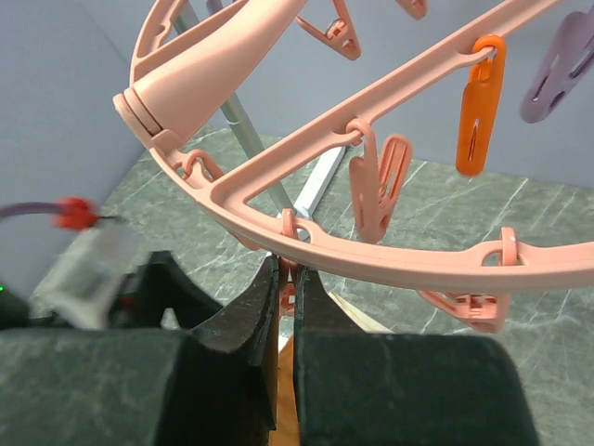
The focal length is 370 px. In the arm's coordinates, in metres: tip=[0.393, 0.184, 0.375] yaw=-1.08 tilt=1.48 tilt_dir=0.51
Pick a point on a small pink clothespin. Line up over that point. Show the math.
Small pink clothespin: at (339, 36)
Where the gripper would land: (290, 266)
Gap right in the picture ≈ 0.027 m
Gap up in the picture ≈ 0.168 m
Picture right, in the arm's axes = (cos(yaw), sin(yaw)) = (cos(-1.08), sin(-1.08)) = (0.471, -0.882)
Picture up, in the arm's axes = (-sin(yaw), cos(yaw)) = (0.882, 0.471)
Move = gap right × picture right + gap up × picture up = 0.027 × (0.471, -0.882) + 0.168 × (0.882, 0.471) = (0.161, 0.055) m
New position = tip + move = (0.393, 0.184) + (0.161, 0.055) = (0.554, 0.239) m
Distance to move = √(0.161² + 0.055²) = 0.170 m
Lined up already (within 0.02 m)? 0.170 ≥ 0.02, so no
